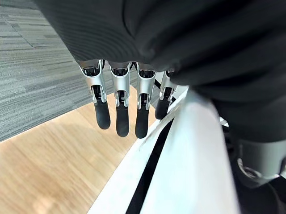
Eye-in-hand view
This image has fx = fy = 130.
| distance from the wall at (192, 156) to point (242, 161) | 4.1 centimeters |
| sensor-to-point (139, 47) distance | 6.8 centimeters |
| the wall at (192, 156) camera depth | 5.3 centimeters |
